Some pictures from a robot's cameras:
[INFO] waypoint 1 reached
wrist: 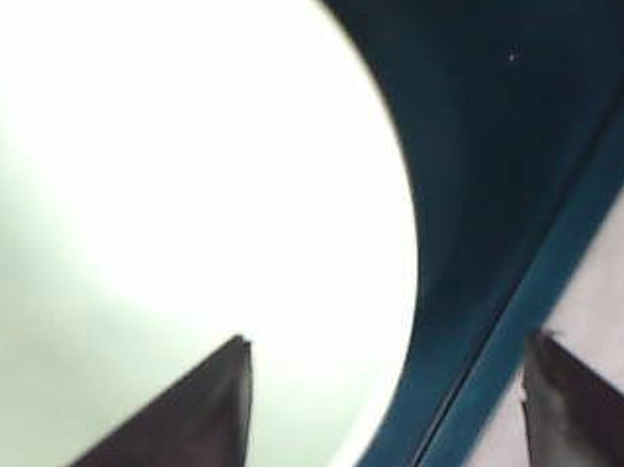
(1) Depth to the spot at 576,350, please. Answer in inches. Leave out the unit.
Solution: 9.0
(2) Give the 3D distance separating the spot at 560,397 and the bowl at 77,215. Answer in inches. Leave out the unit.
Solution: 6.4
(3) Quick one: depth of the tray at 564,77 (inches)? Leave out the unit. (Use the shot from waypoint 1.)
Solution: 8.4
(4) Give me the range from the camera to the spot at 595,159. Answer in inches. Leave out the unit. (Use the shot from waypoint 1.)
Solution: 8.4
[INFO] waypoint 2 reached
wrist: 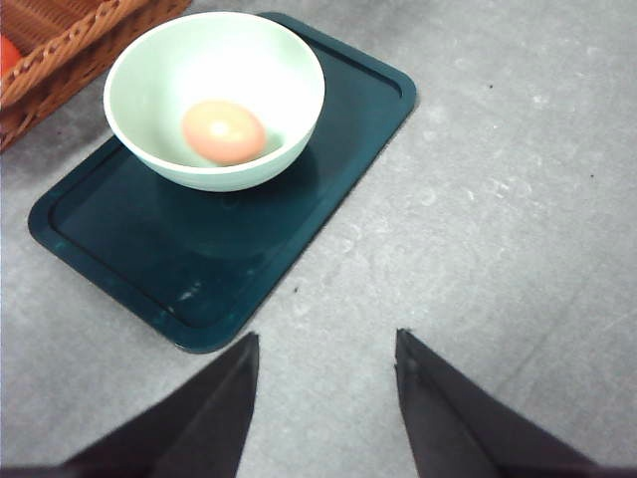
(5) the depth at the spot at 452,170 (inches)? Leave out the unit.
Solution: 13.2
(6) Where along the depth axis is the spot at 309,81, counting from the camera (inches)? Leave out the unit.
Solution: 11.7
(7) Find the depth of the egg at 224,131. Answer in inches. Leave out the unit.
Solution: 11.2
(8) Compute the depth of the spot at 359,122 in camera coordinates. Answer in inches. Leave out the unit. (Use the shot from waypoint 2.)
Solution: 13.7
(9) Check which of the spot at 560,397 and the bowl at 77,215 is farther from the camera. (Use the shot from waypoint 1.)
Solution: bowl at 77,215
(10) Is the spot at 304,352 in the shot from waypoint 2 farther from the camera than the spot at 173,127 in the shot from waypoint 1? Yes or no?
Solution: yes
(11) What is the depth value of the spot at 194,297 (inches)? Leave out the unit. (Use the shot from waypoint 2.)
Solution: 11.0
